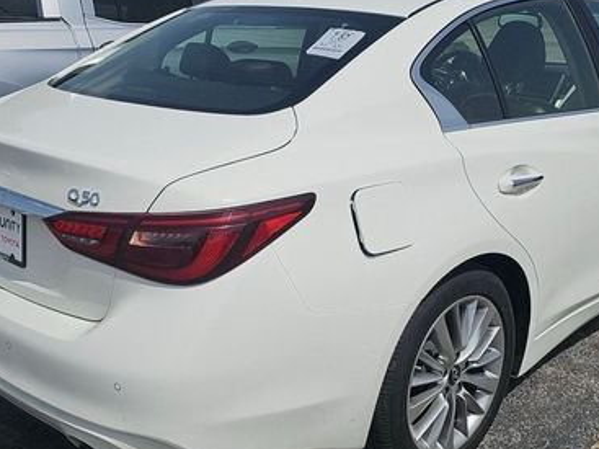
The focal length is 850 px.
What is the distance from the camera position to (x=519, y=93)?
296cm

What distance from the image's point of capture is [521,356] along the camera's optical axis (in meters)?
2.98

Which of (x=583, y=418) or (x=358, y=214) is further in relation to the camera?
(x=583, y=418)

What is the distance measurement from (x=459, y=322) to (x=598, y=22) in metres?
1.52

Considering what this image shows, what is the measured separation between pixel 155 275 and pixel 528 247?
131cm

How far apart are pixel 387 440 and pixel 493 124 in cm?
106

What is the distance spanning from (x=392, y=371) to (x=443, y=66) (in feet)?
3.30

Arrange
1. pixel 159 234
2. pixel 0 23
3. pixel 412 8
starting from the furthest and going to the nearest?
pixel 0 23 > pixel 412 8 > pixel 159 234

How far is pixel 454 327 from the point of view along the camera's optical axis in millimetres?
2625

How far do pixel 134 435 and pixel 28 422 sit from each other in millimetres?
1149

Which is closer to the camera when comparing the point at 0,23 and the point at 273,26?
the point at 273,26

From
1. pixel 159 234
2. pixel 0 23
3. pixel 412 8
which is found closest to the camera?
pixel 159 234

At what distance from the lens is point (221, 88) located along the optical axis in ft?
8.80

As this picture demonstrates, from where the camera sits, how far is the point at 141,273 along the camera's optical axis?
2095 millimetres

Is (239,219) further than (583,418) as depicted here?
No

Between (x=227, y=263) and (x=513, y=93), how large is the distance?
136 centimetres

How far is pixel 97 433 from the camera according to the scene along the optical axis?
214 cm

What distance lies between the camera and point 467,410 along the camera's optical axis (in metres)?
2.77

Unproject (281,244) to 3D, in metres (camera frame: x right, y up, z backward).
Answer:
(-0.04, -0.05, -2.13)

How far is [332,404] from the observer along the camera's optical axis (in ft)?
7.49

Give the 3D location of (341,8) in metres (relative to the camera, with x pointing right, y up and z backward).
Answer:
(0.15, 0.74, -2.92)

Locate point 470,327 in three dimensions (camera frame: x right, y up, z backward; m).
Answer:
(0.55, -0.33, -2.68)

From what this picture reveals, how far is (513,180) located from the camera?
270cm
